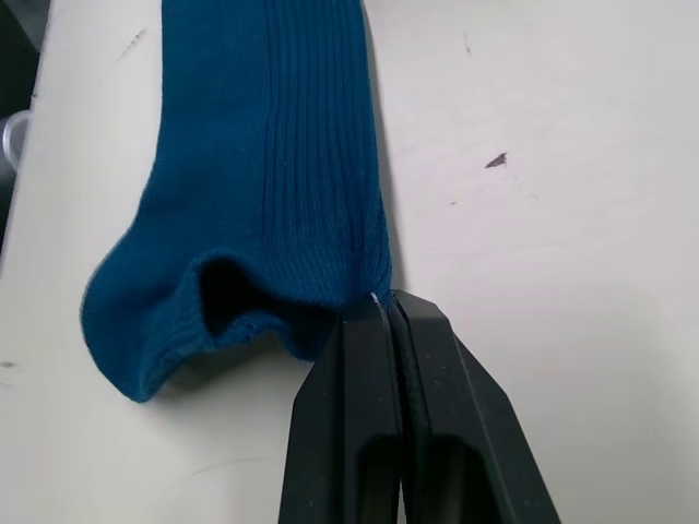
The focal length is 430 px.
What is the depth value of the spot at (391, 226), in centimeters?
roughly 11.6 cm
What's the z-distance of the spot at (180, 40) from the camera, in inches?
roughly 6.1 in
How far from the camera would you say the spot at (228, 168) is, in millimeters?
roughly 127 mm
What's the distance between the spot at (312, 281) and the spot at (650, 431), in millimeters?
roughly 81 mm
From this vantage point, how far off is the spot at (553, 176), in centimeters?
roughly 11.8 cm
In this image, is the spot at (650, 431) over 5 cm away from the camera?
yes
